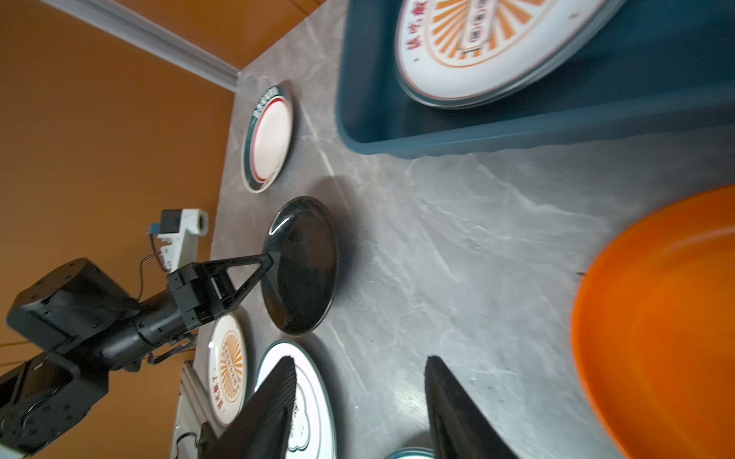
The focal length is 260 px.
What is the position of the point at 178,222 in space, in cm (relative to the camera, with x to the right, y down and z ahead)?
(-23.1, 0.0, 33.1)

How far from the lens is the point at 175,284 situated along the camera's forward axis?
0.285m

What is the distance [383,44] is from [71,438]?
0.934 m

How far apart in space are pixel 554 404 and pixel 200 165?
763 millimetres

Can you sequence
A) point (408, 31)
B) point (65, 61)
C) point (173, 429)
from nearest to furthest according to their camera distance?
point (408, 31)
point (65, 61)
point (173, 429)

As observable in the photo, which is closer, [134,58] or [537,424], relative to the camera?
[537,424]

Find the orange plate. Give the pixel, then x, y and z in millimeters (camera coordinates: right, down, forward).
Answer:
(655, 318), at (158, 48, 137)

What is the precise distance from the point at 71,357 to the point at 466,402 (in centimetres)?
38.4

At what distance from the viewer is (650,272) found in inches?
5.38

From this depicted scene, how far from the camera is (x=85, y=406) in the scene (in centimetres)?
26.7

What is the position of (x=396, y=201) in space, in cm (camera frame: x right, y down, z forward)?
(3.8, -2.0, 26.6)

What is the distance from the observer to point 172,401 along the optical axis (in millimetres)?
678

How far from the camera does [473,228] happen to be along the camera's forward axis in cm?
20.9

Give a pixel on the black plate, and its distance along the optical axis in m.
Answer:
[302, 266], 0.331 m

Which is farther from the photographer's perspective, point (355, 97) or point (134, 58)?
point (134, 58)

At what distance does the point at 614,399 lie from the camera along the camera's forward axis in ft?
0.452

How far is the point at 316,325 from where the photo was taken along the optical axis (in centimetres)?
27.4

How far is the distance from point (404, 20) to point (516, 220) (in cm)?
21.0

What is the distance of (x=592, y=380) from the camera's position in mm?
141

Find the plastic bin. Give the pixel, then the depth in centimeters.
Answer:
(358, 99), 23.9 centimeters
